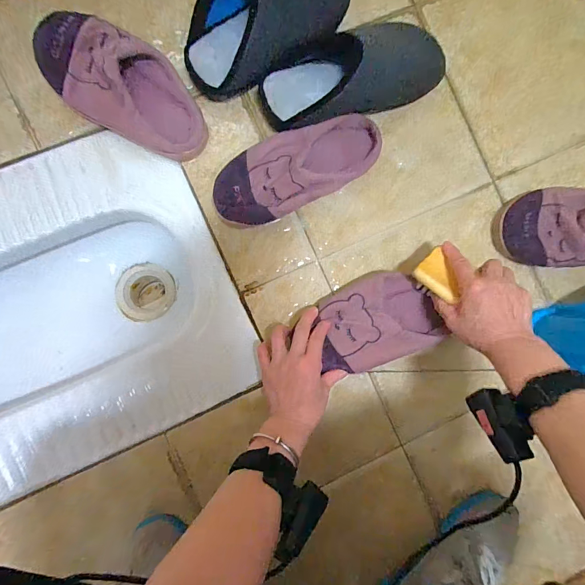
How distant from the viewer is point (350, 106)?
1.675 ft

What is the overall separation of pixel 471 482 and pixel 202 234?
524 mm

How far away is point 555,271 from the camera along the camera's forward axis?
1.782 feet

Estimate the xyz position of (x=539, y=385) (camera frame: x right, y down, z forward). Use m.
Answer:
(0.227, 0.085, 0.324)

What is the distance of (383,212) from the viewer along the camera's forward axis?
0.525m

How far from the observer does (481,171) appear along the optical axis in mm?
539

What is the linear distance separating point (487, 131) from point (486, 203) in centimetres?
11.1

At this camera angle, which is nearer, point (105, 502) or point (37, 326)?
point (105, 502)

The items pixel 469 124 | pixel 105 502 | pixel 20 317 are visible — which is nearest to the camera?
pixel 105 502

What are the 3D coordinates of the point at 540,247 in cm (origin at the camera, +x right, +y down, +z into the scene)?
(36.3, -6.5, 51.6)

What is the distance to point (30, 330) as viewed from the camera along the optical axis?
0.643 metres

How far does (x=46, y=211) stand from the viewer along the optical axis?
49.1 cm

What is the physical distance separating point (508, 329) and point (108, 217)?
545 millimetres

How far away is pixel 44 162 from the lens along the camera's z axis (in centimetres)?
49.5

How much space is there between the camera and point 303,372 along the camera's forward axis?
0.437 m

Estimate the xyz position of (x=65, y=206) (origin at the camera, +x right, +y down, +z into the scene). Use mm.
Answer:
(-317, -121, 494)

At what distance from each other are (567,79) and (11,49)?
2.632ft

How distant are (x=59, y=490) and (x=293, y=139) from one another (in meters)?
0.574

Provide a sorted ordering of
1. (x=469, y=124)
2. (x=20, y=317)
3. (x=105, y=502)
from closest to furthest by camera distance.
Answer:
(x=105, y=502)
(x=469, y=124)
(x=20, y=317)

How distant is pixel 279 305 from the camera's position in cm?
51.3

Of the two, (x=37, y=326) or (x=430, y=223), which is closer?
(x=430, y=223)

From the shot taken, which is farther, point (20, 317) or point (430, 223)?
point (20, 317)

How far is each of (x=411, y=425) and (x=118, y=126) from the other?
592 mm
